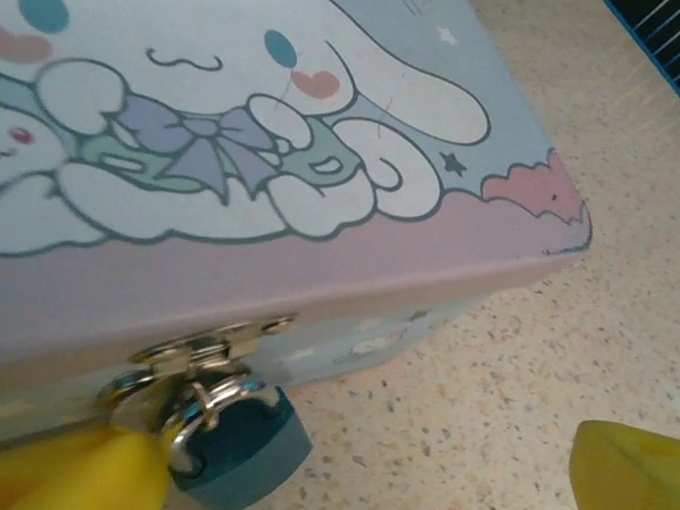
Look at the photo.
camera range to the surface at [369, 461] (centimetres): 14.0
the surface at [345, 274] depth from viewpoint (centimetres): 7.0
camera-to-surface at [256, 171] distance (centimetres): 7.1
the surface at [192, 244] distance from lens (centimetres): 6.1
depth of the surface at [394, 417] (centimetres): 15.1
